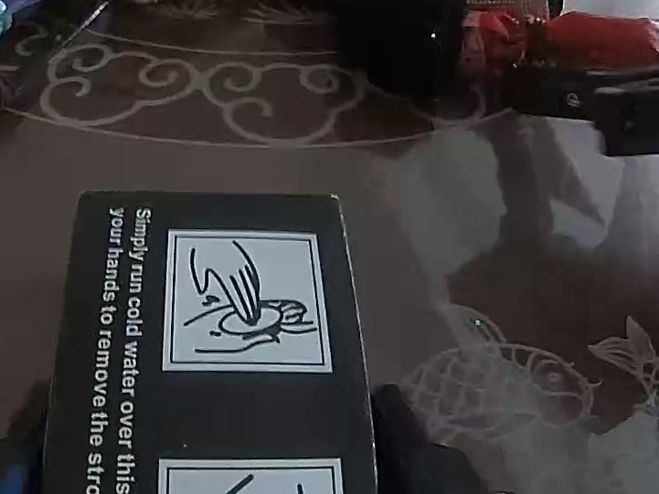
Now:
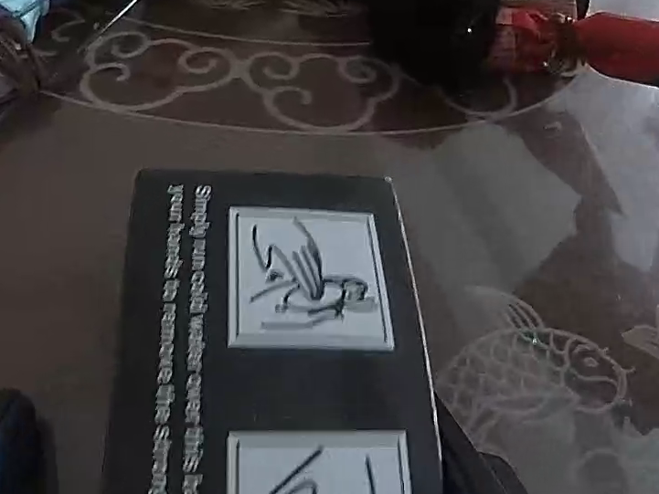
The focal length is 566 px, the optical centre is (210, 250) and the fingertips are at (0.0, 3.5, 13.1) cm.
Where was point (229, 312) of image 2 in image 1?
[164, 337]
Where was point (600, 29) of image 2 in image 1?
[573, 29]
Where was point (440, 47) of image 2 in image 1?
[408, 53]
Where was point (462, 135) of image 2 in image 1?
[429, 144]
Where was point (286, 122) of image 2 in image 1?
[245, 136]
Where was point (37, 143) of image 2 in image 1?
[0, 159]
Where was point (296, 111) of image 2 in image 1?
[256, 124]
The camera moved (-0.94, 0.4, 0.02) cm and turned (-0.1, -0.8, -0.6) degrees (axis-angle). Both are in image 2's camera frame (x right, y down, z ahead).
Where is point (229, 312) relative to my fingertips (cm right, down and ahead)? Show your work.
Match in image 1: (164, 337)
Lens distortion: small
With the camera's turn undone = (164, 337) rotated by (0.1, 0.8, 0.6) degrees = (171, 335)
Parallax in x = 171 - 229 = -58 px
Pixels from centre = 171 - 210 = -39 px
Depth = (focal length * move right - pixels from centre * move ahead) / parallax = (566 * (-0.94) - (-39) * 0.02) / (-58) = (-532.04 - (-0.78)) / (-58) = -531.26 / (-58) = 9.2 cm
Right of the camera = (x - centre x) * depth / focal length = (229 - 210) * 9.2 / 566 = 0.3 cm
Down from the camera = (y - centre y) * depth / focal length = (312 - 250) * 9.2 / 566 = 1.0 cm
Offset = (right, down, depth) - fingertips = (0.3, 1.0, 9.2) - (0.0, 3.5, 13.1) = (0.3, -2.5, -3.9) cm
Between the fingers? no
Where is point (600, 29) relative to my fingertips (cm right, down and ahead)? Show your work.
Match in image 1: (573, 29)
Lens distortion: too large to triangulate
Estimated depth: about 15.9 cm
Right of the camera: about 14.4 cm
Down from the camera: about -8.1 cm
Offset = (right, down, depth) - fingertips = (14.4, -8.1, 15.9) - (0.0, 3.5, 13.1) = (14.4, -11.6, 2.8) cm
Between the fingers? no
